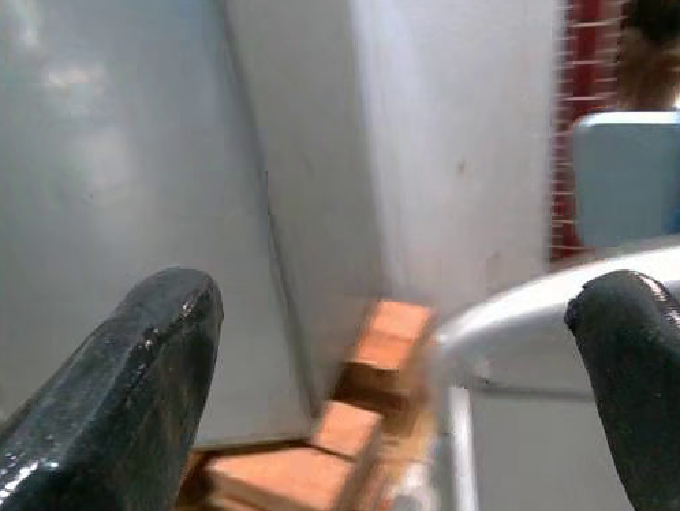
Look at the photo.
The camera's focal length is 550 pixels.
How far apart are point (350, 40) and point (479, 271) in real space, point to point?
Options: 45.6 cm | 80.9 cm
45.6 cm
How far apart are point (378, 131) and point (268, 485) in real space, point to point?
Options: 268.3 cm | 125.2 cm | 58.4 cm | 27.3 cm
58.4 cm
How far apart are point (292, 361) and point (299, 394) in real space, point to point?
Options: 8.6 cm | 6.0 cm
6.0 cm
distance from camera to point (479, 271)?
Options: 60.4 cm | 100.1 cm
100.1 cm
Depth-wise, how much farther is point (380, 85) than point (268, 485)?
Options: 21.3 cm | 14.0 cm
14.0 cm
